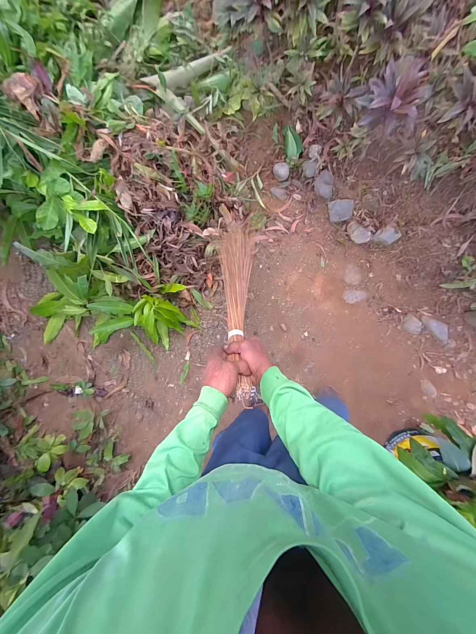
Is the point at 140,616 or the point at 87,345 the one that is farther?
the point at 87,345

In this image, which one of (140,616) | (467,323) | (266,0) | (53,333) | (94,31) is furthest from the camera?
(53,333)

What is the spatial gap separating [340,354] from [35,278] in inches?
58.59

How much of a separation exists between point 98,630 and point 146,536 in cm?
6.5

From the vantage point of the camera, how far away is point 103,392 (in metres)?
1.337

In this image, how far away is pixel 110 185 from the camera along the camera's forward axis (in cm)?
95.8

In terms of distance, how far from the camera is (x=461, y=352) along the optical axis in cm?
120.2

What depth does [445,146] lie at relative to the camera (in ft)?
3.082

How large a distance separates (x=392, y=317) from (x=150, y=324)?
1.057 m

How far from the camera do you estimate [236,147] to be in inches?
45.67

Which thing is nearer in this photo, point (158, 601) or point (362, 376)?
point (158, 601)

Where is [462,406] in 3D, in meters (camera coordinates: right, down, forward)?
(1.028, 0.408, 1.232)

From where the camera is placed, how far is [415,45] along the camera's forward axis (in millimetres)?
693

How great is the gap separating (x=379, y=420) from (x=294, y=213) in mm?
1020

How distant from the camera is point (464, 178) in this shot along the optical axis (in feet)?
3.104

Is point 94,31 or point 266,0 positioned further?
point 94,31

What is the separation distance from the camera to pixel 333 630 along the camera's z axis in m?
0.170

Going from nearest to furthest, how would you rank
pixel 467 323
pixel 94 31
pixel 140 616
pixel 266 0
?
pixel 140 616, pixel 266 0, pixel 94 31, pixel 467 323

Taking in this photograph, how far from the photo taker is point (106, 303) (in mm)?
1111

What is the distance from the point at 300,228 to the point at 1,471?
1.805m

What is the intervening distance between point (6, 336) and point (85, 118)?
42.95 inches

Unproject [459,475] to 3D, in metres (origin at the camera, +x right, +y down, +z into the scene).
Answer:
(0.719, 0.514, 0.874)

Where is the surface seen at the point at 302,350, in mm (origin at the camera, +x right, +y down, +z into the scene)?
(296, 154, 1245)
